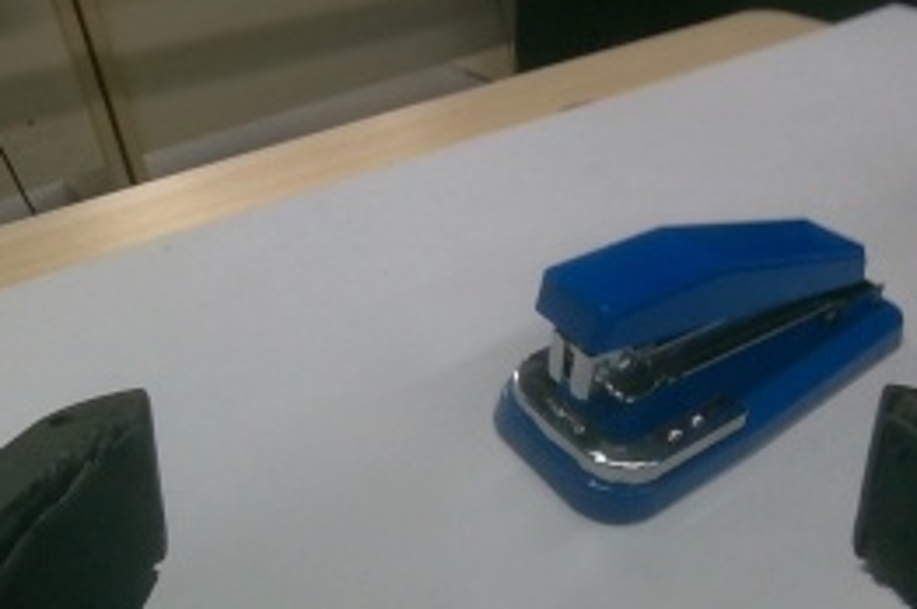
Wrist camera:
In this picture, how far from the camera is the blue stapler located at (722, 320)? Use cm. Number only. 21.1
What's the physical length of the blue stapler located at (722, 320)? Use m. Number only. 0.112
